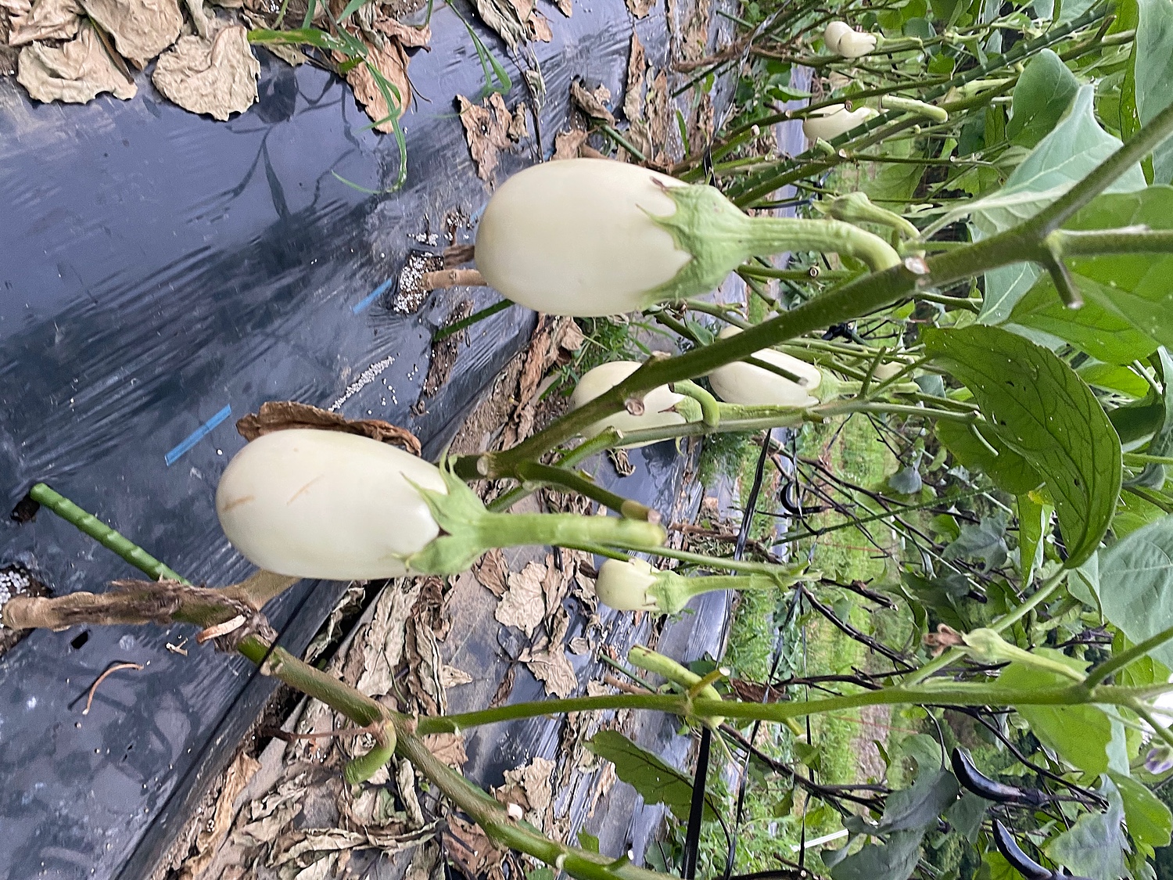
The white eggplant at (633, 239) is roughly 2 in across.
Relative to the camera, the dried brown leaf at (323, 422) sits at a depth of 15 in.
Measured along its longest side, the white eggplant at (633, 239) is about 6 in.
